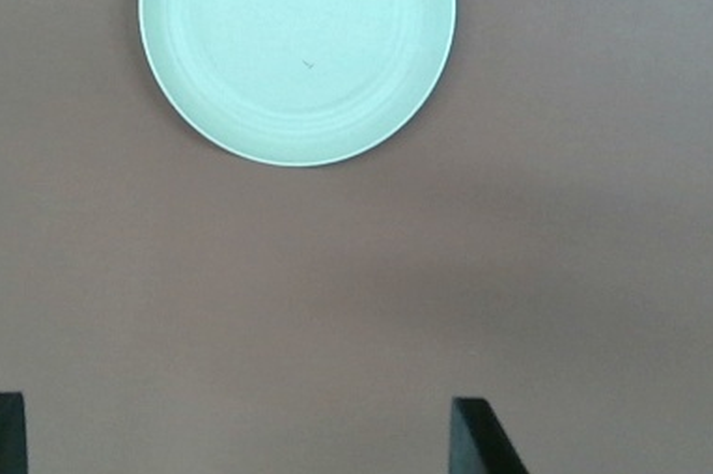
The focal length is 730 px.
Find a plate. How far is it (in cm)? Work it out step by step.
Position in the image: (297, 2)
Edges: (140, 5), (454, 5)
Span in pixels = 454 - 140 = 314 px
Real span ≈ 22.4 cm
Distance from the camera = focal length * real span / span in pixels = 730 * 22.4 / 314 = 52.1 cm
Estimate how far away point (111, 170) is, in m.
0.559
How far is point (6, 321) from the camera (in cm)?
58.6
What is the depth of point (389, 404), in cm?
60.3
